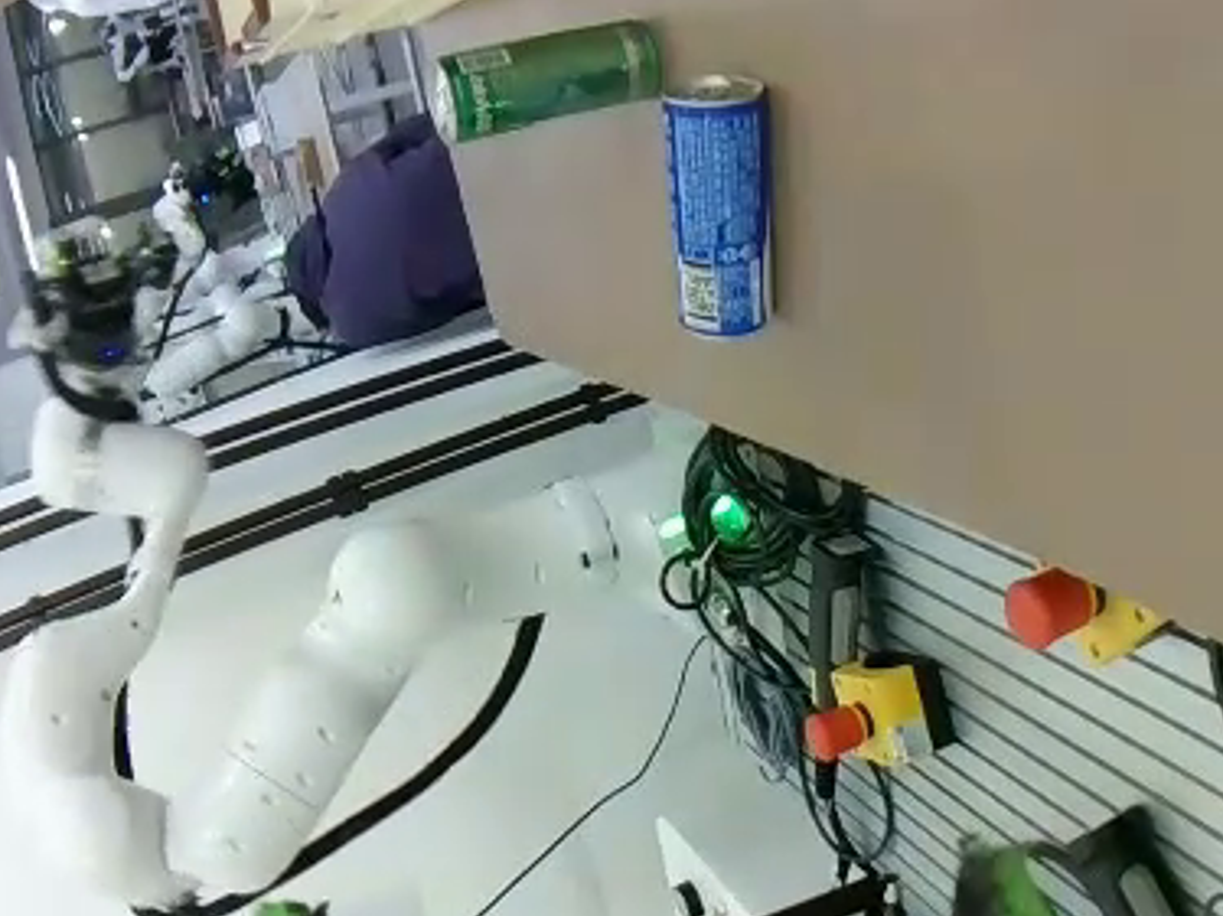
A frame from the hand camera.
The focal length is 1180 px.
**Is the blue can at x=719, y=151 thinner than 8 centimeters across? Yes or no?**
yes

**Getting the blue can at x=719, y=151 to the green can at x=510, y=86 means moving it which way on screen, right or left?**
left

